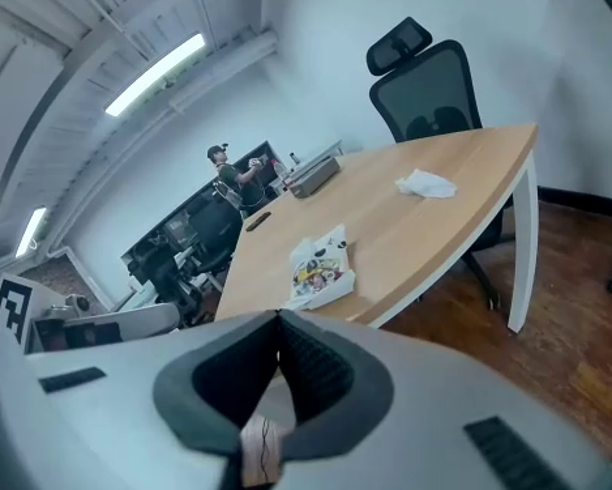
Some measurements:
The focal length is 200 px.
Input: Estimate the distance that separates point <312, 60> and point <272, 79>. Give it in meters. Roughly is fine. Return JSON.
Output: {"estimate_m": 1.1}
Input: Give me the depth of point <249, 177>. Give it in meters. Roughly is fine. Return JSON.
Output: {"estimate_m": 2.1}
Input: Which one is closer up, point <431, 278> or point <312, 60>? Return JSON.
Output: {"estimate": "point <431, 278>"}
Input: depth of point <289, 140>
Give it in meters. Roughly is fine. Return JSON.
Output: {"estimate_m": 2.9}
Input: i need the depth for point <272, 79>
Give it in meters. Roughly is fine. Return JSON.
Output: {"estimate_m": 2.4}
Input: Point <286, 103> — depth? Give it in meters. Roughly is fine. Return JSON.
Output: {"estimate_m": 2.7}
Input: the depth at point <345, 180>? Give it in meters. Roughly is fine. Return JSON.
Output: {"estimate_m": 0.7}
